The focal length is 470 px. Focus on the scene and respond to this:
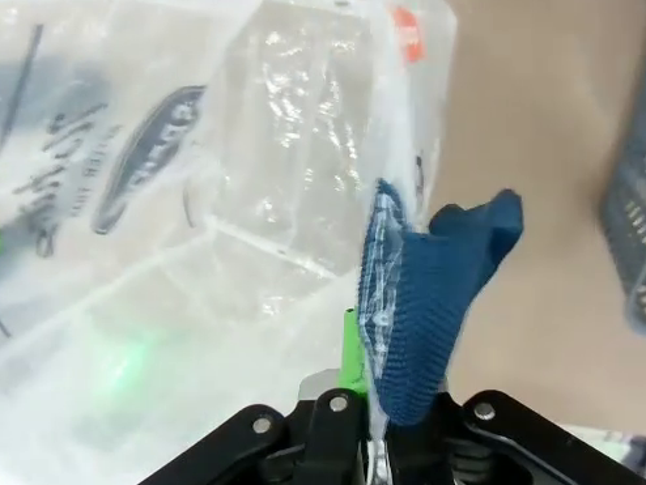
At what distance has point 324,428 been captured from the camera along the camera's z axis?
9.6cm

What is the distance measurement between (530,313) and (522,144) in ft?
0.499

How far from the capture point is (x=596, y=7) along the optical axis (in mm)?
281

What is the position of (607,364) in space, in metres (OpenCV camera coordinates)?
(0.272, 0.118, 0.390)

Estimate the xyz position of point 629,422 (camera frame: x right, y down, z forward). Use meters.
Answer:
(0.324, 0.194, 0.406)

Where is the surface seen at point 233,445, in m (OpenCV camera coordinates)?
(-0.019, 0.043, 0.093)

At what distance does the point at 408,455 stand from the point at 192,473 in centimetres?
4.3

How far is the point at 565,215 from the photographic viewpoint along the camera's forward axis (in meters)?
0.352

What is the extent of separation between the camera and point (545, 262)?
0.372 metres

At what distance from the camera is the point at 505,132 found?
0.341 m

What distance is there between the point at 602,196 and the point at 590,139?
49 millimetres

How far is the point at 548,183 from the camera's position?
0.347 meters

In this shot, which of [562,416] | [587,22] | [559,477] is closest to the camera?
[559,477]

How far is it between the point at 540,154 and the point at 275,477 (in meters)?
0.325

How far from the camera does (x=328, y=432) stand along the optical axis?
95mm

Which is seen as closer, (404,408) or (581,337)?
(404,408)

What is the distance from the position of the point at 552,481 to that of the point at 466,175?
312mm

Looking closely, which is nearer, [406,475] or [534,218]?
[406,475]

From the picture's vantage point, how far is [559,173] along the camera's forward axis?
34.1cm

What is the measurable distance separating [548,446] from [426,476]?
0.027 m

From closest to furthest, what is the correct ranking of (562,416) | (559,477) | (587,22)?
(559,477)
(587,22)
(562,416)

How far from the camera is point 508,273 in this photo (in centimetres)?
38.5
